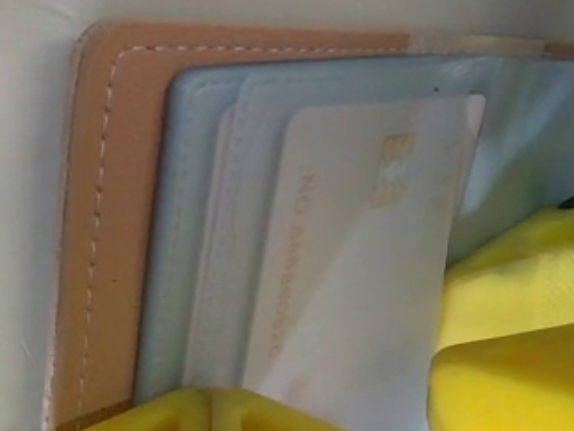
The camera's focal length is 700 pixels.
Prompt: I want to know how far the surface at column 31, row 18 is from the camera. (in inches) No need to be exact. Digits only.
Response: 3

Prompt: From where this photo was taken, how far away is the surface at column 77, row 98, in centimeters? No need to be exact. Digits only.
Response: 7

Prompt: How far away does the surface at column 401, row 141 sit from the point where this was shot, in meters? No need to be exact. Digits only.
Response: 0.11

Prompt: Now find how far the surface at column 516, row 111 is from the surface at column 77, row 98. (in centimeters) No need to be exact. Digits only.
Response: 9

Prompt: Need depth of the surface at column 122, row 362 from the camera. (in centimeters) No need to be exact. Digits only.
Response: 9

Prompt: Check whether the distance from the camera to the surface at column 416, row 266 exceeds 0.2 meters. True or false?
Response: False.

